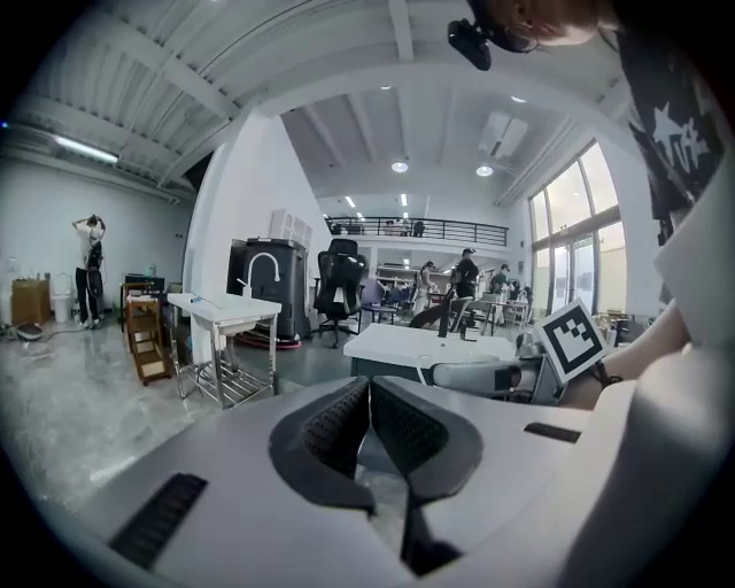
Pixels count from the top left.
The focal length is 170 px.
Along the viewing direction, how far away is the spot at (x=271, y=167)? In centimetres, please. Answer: 236.6
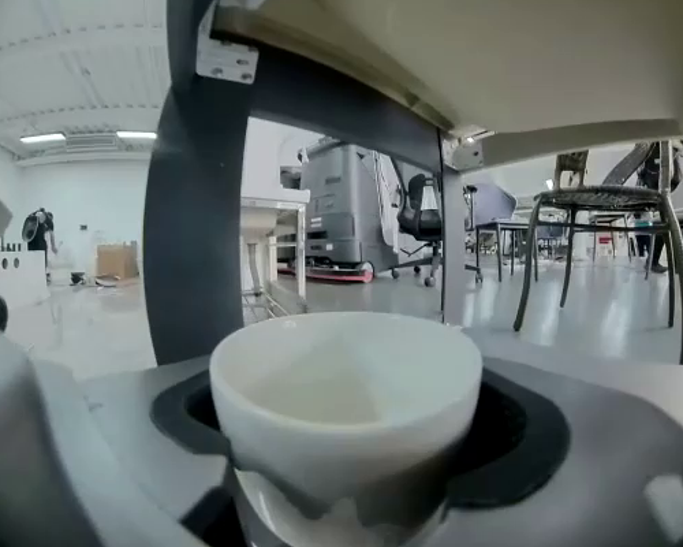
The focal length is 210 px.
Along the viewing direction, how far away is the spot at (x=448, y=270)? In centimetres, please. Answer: 29.2
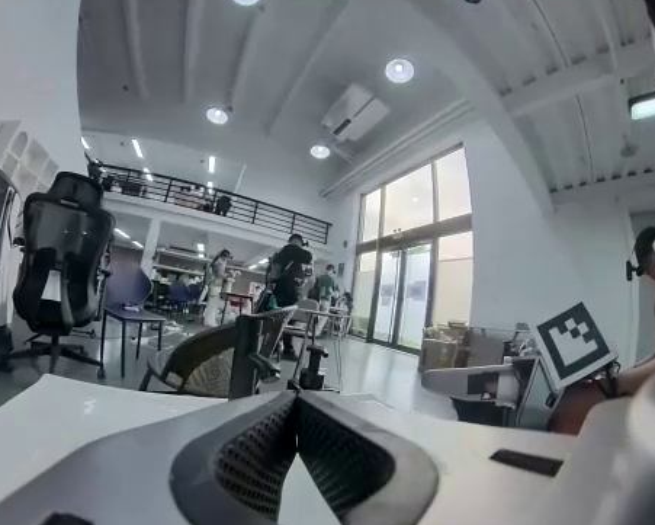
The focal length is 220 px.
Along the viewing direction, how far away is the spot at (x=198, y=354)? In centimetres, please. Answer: 47.9
